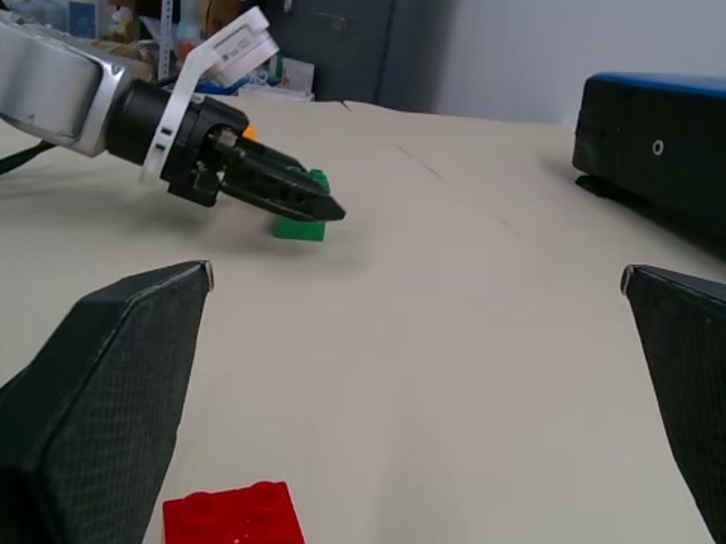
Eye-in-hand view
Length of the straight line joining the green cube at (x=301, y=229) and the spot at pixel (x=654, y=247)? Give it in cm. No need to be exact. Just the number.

29

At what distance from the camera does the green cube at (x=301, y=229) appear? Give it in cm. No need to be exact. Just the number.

39

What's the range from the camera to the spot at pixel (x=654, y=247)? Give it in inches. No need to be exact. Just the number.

19

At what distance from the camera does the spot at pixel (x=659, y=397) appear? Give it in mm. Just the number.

90

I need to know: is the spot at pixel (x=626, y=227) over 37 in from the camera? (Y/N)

N

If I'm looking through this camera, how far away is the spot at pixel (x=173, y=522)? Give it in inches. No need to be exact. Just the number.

6

